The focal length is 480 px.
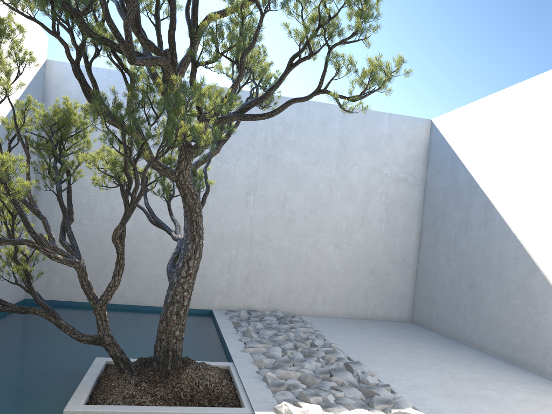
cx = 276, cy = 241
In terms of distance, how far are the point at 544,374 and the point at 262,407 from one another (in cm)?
278

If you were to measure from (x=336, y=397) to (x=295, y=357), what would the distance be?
2.77 ft

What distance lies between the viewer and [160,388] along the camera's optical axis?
2774 mm

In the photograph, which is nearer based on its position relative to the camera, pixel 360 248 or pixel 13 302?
pixel 13 302

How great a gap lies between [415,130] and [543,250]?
8.82 ft

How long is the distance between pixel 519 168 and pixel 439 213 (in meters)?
1.44

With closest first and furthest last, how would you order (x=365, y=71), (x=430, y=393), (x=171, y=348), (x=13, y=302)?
1. (x=365, y=71)
2. (x=171, y=348)
3. (x=430, y=393)
4. (x=13, y=302)

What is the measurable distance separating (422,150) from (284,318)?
2.95 metres

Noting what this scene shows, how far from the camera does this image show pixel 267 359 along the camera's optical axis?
12.0 ft

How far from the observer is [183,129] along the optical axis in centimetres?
214

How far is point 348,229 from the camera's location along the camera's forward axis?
6.25 metres

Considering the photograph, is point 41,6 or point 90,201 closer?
point 41,6

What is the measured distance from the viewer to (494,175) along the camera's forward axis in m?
5.05

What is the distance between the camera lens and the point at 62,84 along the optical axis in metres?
5.49

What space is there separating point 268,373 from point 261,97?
1869 millimetres

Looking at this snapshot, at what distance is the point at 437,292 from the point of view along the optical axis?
5.90 metres

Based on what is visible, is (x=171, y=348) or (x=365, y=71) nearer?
(x=365, y=71)

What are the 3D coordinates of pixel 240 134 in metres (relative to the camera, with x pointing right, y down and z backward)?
(-0.44, -1.33, -5.93)

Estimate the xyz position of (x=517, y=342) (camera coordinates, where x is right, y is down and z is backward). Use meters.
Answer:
(2.28, 0.95, -4.49)

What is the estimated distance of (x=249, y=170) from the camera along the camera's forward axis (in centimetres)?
597

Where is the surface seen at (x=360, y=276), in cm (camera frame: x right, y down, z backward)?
(112, 47, -631)

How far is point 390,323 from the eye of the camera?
20.2 ft

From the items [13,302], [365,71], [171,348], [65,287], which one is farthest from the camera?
[65,287]
